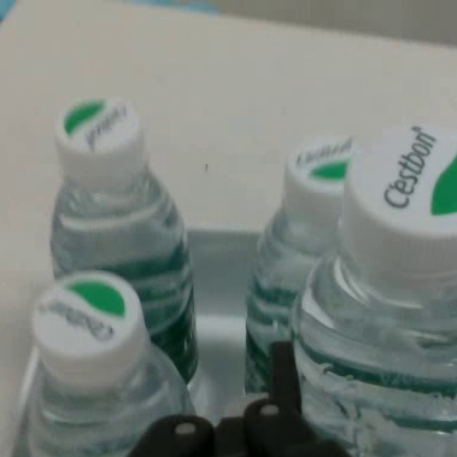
Q1. I want to know how far the bottle at [297, 238] is from the camera. Reply in plain English.
A1. Measured from the camera, the bottle at [297, 238] is 278 millimetres away.

Q2. Please work out how wide the cap at [99, 133] is. Reply in plain English.
A2. Measured across, the cap at [99, 133] comes to 31 millimetres.

Q3. Say the depth of the cap at [99, 133]. Reply in plain English.
A3. From the viewpoint of this photo, the cap at [99, 133] is 264 millimetres away.

Q4. What is the Euclidean distance between the cap at [99, 133] and the bottle at [297, 238]? Reply in plain English.
A4. The vector from the cap at [99, 133] to the bottle at [297, 238] has a length of 82 millimetres.

